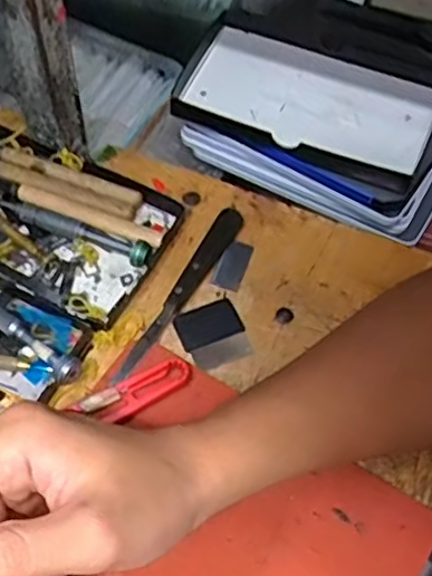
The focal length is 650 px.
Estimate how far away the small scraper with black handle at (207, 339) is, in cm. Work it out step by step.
Opposite edges: (182, 348), (242, 321)
Physical size parallel to the image plane: about 4.1 cm
Size in pixels = sqrt((242 - 182)^2 + (348 - 321)^2) = 66 px
Distance from the camera = focal length * physical size / size in pixels = 650 * 4.1 / 66 = 40.4 cm
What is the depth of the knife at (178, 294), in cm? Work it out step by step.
Opposite edges: (234, 208), (122, 380)
Physical size parallel to the image plane: about 12.9 cm
Size in pixels = sqrt((234 - 122)^2 + (380 - 208)^2) = 205 px
Distance from the camera = focal length * physical size / size in pixels = 650 * 12.9 / 205 = 40.9 cm
